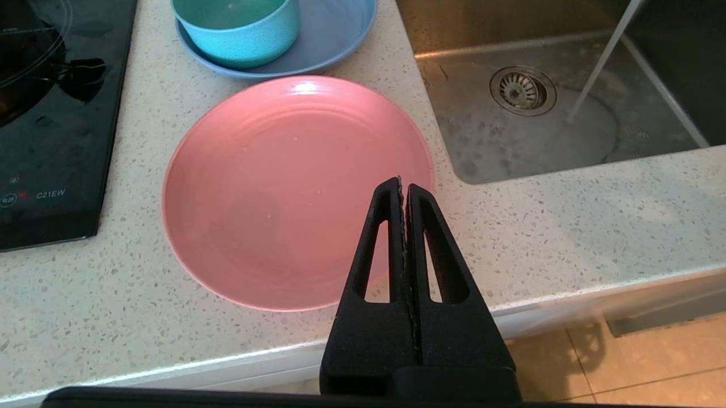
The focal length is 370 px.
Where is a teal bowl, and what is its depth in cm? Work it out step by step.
Location: (243, 32)
Edge pixels: (188, 34), (298, 34)
Size in the image = 298 - 188 = 110 px
Physical size ~ 9.9 cm
Distance = focal length * physical size / size in the image = 370 * 9.9 / 110 = 33.3 cm
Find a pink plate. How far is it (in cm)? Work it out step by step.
Location: (283, 159)
Edge pixels: (205, 286), (369, 89)
Size in the image = sqrt((369 - 205)**2 + (286 - 89)**2) = 256 px
Physical size ~ 20.5 cm
Distance = focal length * physical size / size in the image = 370 * 20.5 / 256 = 29.6 cm
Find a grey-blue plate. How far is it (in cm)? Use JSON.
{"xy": [336, 20], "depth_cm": 39.8}
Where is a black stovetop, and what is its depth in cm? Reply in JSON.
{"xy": [64, 35], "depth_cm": 38.3}
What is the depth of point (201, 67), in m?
0.364
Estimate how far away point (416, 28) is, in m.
0.636
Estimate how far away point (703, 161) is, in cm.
31.8
